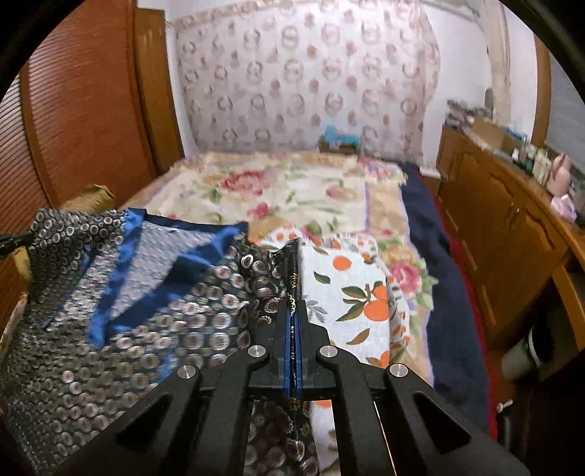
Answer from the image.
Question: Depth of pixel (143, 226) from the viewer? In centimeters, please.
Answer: About 30.7 cm.

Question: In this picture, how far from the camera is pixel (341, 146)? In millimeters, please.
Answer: Roughly 1579 mm.

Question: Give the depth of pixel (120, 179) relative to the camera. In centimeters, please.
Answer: It's about 94.6 cm away.

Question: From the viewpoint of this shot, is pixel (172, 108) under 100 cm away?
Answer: no

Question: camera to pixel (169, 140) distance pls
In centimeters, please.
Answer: The camera is 168.2 cm from pixel (169, 140).

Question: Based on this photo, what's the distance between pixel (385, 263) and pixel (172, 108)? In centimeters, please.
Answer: 215.7 cm

